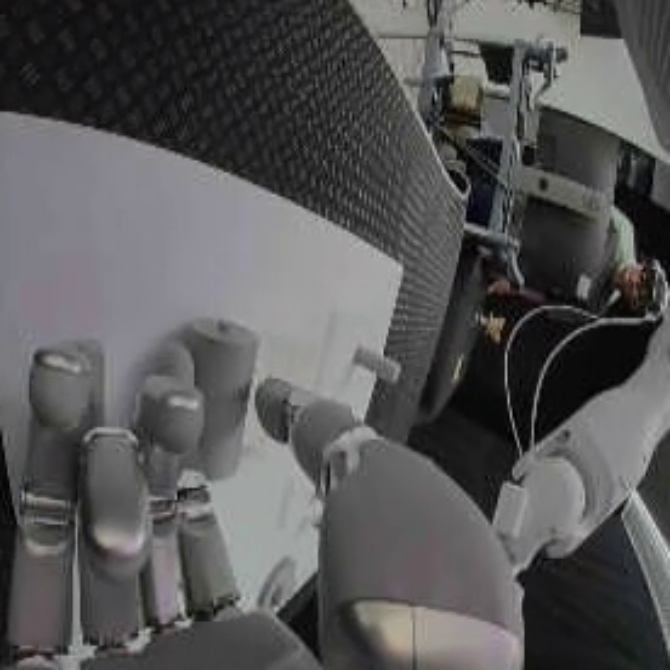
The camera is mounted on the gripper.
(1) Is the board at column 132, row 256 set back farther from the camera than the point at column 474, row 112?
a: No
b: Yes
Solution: a
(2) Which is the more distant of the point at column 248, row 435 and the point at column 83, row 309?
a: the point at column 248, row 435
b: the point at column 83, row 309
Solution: a
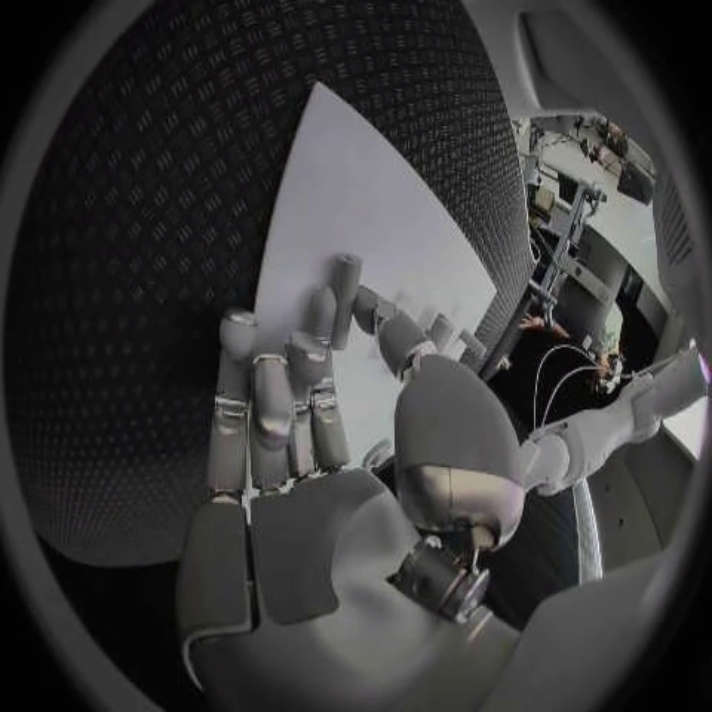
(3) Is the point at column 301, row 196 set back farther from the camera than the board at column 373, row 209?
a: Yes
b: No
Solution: b
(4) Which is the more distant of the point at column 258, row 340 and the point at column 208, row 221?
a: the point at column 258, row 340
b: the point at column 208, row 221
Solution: a
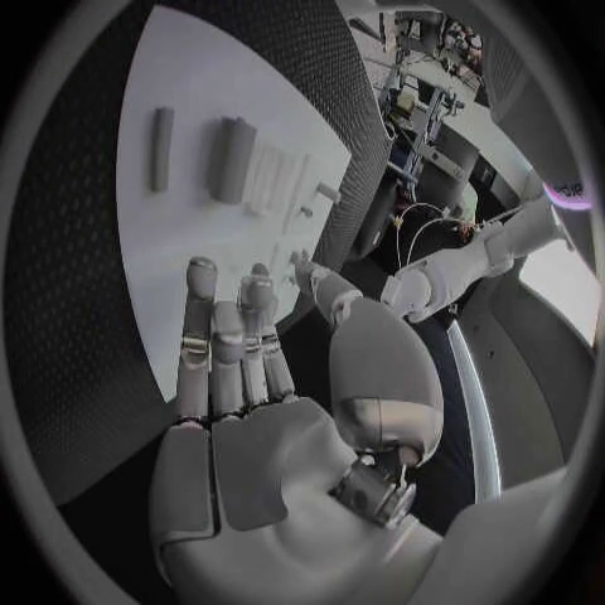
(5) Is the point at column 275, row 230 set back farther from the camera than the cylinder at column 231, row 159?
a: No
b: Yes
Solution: b
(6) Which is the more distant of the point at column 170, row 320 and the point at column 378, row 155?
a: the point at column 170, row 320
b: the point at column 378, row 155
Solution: b
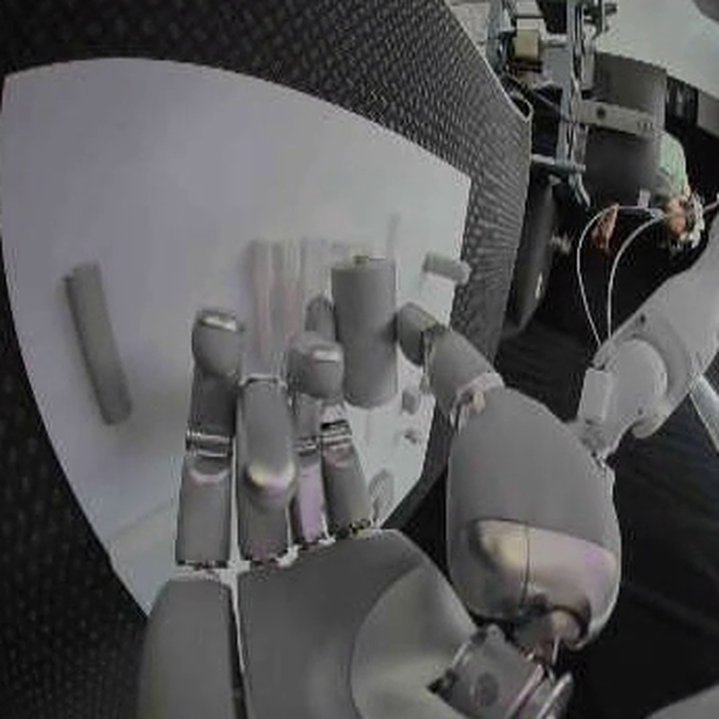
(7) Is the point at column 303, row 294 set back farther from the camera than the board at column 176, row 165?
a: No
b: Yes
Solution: b
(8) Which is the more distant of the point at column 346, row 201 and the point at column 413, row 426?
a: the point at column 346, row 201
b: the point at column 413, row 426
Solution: b
